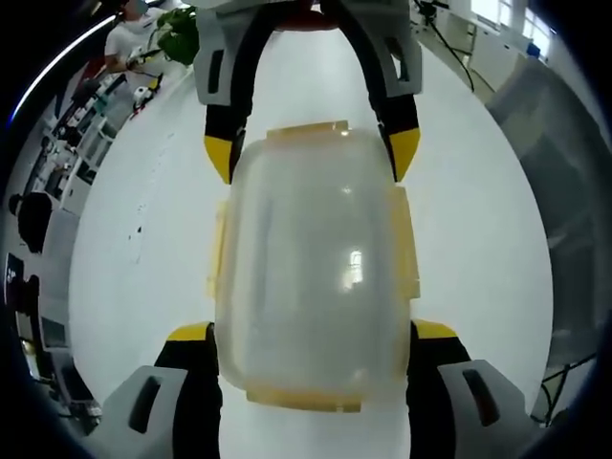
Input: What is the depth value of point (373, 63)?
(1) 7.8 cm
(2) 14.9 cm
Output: 1
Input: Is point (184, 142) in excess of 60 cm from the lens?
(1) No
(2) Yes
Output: 1
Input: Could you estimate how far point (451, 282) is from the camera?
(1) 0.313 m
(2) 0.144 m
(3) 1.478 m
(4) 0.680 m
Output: 2
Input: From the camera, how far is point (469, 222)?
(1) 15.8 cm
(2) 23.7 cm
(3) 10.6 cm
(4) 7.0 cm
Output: 1
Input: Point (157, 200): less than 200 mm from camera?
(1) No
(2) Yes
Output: 1
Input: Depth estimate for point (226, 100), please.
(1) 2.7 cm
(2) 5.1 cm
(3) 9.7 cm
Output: 3
